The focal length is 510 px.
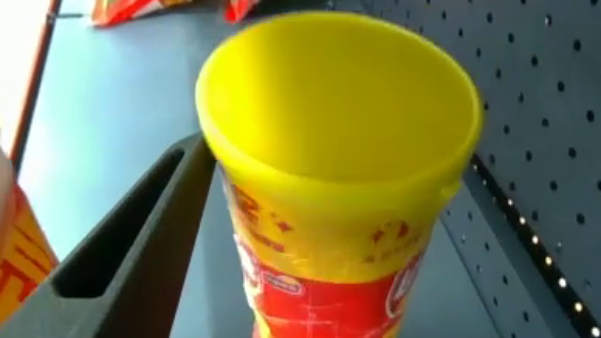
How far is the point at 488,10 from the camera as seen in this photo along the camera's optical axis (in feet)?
0.993

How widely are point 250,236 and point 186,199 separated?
0.077 feet

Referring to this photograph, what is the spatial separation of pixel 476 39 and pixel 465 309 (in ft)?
0.584

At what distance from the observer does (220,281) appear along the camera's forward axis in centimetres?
33.8

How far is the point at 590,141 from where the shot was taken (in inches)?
9.17

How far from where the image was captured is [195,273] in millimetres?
342

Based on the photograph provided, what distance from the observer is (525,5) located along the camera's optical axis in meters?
0.268

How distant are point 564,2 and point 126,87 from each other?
37.4 cm

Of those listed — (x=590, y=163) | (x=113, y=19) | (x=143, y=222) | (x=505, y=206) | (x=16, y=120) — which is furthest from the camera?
(x=113, y=19)

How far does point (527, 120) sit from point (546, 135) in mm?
17

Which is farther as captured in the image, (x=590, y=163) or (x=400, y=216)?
(x=590, y=163)

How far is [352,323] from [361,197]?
0.058 meters

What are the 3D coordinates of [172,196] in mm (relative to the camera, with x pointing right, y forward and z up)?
(-25, 104, -5)

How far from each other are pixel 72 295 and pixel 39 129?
0.390 meters

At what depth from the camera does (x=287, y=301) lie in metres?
0.143

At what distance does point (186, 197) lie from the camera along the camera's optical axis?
4.35 inches

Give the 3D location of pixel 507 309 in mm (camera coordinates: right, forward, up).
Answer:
(125, 290, -85)

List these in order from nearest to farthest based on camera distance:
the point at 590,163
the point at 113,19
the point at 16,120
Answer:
the point at 590,163 → the point at 16,120 → the point at 113,19

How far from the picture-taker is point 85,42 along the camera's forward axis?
52.3cm

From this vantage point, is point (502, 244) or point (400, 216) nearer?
point (400, 216)

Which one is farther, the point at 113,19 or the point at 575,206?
the point at 113,19

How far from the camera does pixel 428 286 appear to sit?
0.337 meters

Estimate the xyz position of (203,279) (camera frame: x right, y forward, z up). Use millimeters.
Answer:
(-61, 339, -72)
